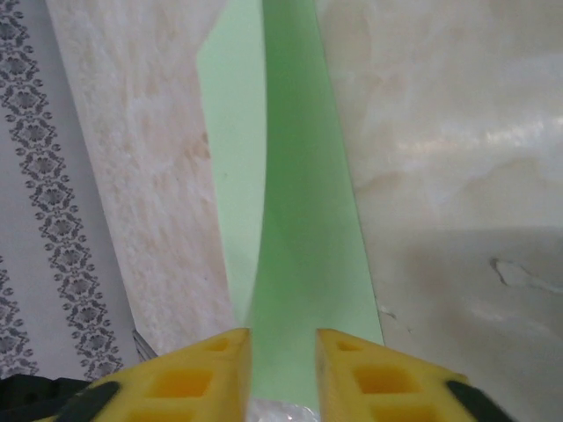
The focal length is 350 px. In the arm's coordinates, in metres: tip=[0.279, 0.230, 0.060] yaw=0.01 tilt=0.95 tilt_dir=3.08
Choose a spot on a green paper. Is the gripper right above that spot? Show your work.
Green paper: at (296, 261)
Where the gripper would land: (399, 283)
Error right in the image: about -0.051 m
Error up in the image: about -0.014 m (measured parallel to the ground, though from here the point appears above the landing spot)
Image right, in the arm's axes = (cos(yaw), sin(yaw)) = (cos(0.01), sin(0.01)) = (1.000, 0.010)
Image up, in the arm's axes = (-sin(yaw), cos(yaw)) = (-0.010, 1.000)
Move = error right * image right + error up * image up = -0.051 * (1.000, 0.010) + (-0.014) * (-0.010, 1.000) = (-0.051, -0.015) m
New position = tip + move = (0.279, 0.230) + (-0.051, -0.015) = (0.228, 0.215) m
Length of the move = sqrt((-0.051)^2 + (-0.015)^2) = 0.053 m
Lined up (within 0.02 m)? 0.053 >= 0.02, so no
